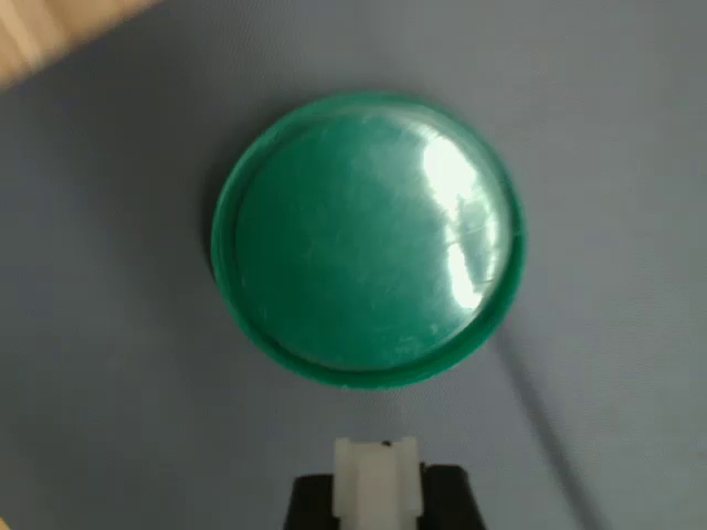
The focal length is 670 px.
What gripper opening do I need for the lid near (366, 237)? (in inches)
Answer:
3.5
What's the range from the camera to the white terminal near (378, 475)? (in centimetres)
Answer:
10.6
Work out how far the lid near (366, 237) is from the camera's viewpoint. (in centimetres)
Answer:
19.1
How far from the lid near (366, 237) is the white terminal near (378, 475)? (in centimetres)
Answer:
9.4
